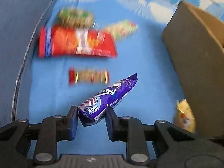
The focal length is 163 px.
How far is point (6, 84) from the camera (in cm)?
15.6
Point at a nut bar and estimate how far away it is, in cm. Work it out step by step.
Position in the image: (75, 17)
Opposite edges: (56, 15), (94, 21)
Apparent size = √((94 - 56)² + (21 - 15)²) = 38 px
True size ≈ 8.4 cm
Distance = focal length × true size / apparent size = 163 × 8.4 / 38 = 36.0 cm
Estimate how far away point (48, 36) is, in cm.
27.9
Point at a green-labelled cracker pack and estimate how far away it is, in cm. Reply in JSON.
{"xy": [121, 29], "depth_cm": 35.4}
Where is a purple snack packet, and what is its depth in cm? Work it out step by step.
Position in the image: (108, 100)
Opposite edges: (103, 89), (114, 106)
Apparent size = √((114 - 103)² + (106 - 89)²) = 20 px
True size ≈ 2.0 cm
Distance = focal length × true size / apparent size = 163 × 2.0 / 20 = 16.3 cm
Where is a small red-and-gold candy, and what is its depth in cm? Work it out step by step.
Position in the image: (89, 76)
Opposite edges: (68, 76), (109, 76)
Apparent size = 109 - 68 = 41 px
True size ≈ 7.0 cm
Distance = focal length × true size / apparent size = 163 × 7.0 / 41 = 27.8 cm
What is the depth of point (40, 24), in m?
0.303
